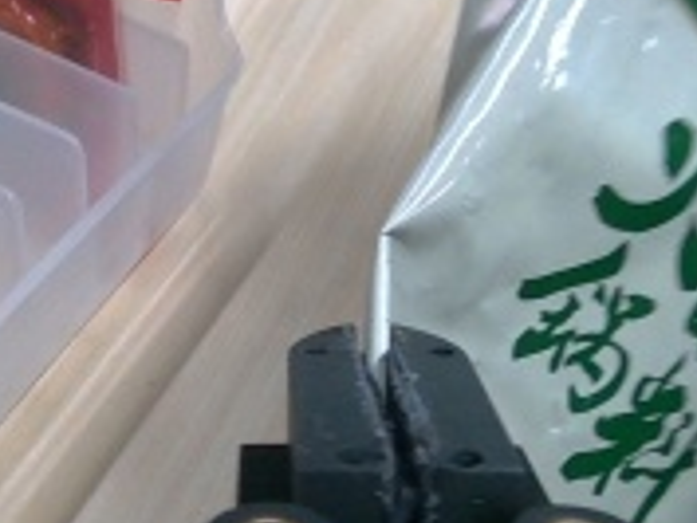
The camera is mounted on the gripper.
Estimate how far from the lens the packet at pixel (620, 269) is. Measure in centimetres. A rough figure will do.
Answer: 17 centimetres.
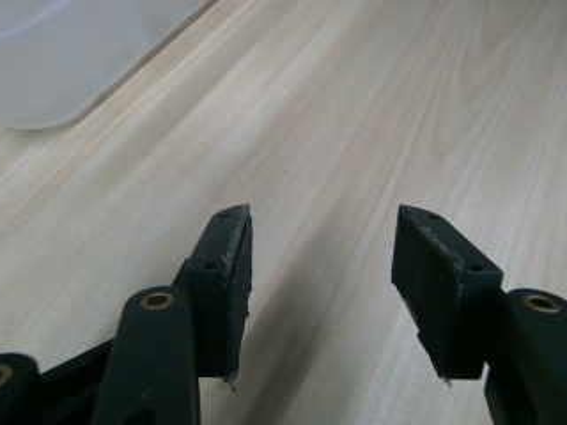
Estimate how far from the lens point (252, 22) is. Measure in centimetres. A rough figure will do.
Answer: 19 centimetres.
